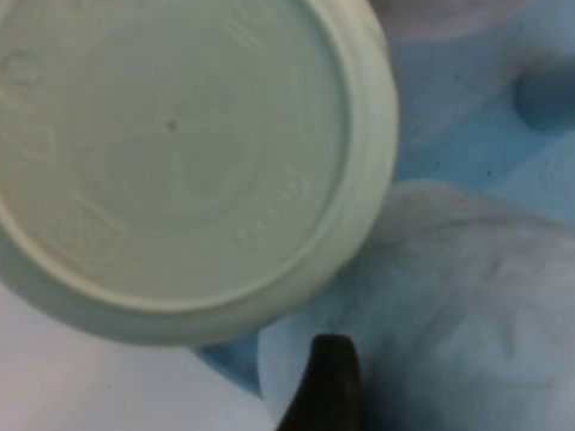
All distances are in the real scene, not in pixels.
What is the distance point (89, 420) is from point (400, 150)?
156 mm

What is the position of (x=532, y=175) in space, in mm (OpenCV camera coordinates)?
(89, -15, 263)

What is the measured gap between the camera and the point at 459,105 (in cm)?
26.0

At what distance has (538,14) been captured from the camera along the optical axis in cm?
25.6

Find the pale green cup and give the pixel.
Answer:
[171,122]

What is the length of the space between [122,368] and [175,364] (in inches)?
0.79

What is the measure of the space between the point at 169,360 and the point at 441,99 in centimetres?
13.9

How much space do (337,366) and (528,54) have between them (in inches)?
7.68

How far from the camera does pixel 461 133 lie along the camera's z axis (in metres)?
0.261

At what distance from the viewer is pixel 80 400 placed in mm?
278

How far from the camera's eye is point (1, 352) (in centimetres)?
27.6

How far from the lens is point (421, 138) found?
0.260 m

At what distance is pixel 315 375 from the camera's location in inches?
3.77

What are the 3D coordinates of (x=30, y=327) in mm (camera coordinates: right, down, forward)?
(-97, 42, 275)

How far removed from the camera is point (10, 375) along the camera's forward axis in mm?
277
